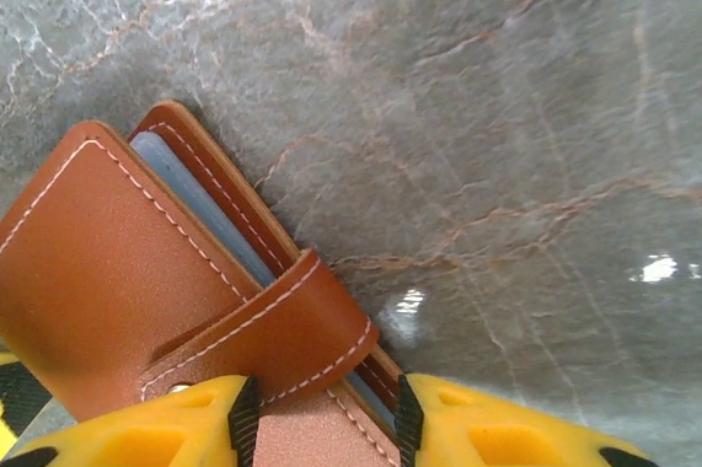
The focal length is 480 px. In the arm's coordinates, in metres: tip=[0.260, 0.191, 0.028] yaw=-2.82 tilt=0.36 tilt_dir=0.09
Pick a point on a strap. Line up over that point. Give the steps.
Strap: at (283, 323)
Spot straight below the gripper: (326, 395)
Error right in the picture ≈ -0.007 m
Error up in the picture ≈ 0.017 m
Picture right, in the arm's axes = (cos(yaw), sin(yaw)) = (cos(-2.82), sin(-2.82)) = (-0.949, -0.316)
Picture up, in the arm's axes = (-sin(yaw), cos(yaw)) = (0.316, -0.949)
Move = error right × picture right + error up × picture up = -0.007 × (-0.949, -0.316) + 0.017 × (0.316, -0.949) = (0.012, -0.014) m
Target = tip + move = (0.260, 0.191) + (0.012, -0.014) = (0.272, 0.177) m
Length of the move = √(0.012² + (-0.014)²) = 0.018 m
Lined up before moving (within 0.02 m)? 0.018 < 0.02, so yes
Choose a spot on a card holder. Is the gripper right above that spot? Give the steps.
Card holder: at (111, 280)
Spot straight below the gripper: (326, 395)
Error right in the picture ≈ -0.043 m
Error up in the picture ≈ 0.021 m
Picture right, in the arm's axes = (cos(yaw), sin(yaw)) = (cos(-2.82), sin(-2.82)) = (-0.949, -0.316)
Picture up, in the arm's axes = (-sin(yaw), cos(yaw)) = (0.316, -0.949)
Move = error right × picture right + error up × picture up = -0.043 × (-0.949, -0.316) + 0.021 × (0.316, -0.949) = (0.047, -0.006) m
Target = tip + move = (0.260, 0.191) + (0.047, -0.006) = (0.307, 0.185) m
Length of the move = √(0.047² + (-0.006)²) = 0.047 m
Lined up (within 0.02 m)? 0.047 ≥ 0.02, so no
